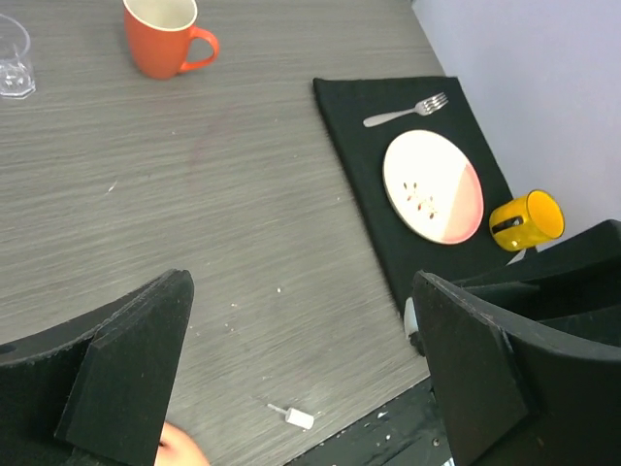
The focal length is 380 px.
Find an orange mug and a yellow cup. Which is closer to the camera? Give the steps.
Orange mug: at (160, 29), depth ≈ 43.4 cm
Yellow cup: at (531, 220), depth ≈ 60.4 cm
Compare the depths: 43.4 < 60.4
Closer: orange mug
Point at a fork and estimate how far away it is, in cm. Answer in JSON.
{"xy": [425, 107], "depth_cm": 70.9}
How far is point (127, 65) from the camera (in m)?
0.51
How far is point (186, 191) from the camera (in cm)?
48.9
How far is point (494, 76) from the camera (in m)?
0.75
